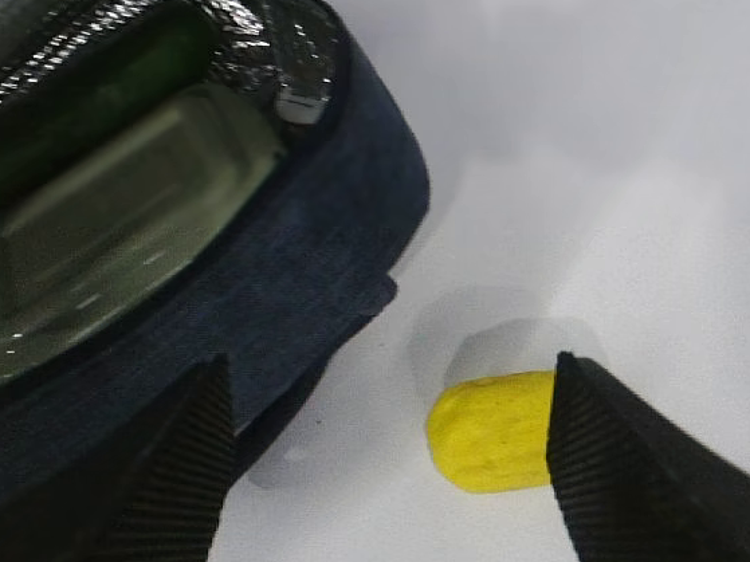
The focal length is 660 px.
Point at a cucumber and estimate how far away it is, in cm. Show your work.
Pixel: (34, 137)
Endpoints: (56, 73), (100, 142)
Apparent size = √((100 − 56)² + (142 − 73)²) = 82 px
Real size ≈ 3.5 cm
Distance = focal length × real size ÷ apparent size = 660 × 3.5 ÷ 82 = 28.2 cm
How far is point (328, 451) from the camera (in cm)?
28.9
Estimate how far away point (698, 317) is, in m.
0.275
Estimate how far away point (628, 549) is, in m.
0.088
